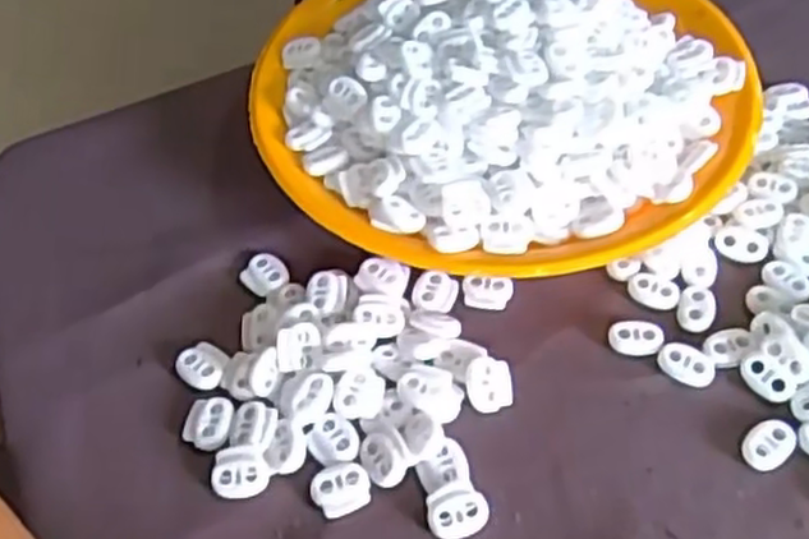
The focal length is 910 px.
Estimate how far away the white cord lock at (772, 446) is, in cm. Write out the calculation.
Opposite edges: (740, 446), (796, 446)
Real size ≈ 2.1 cm
Size in the image = 796 - 740 = 56 px
Distance = focal length × real size / size in the image = 910 × 2.1 / 56 = 34.1 cm
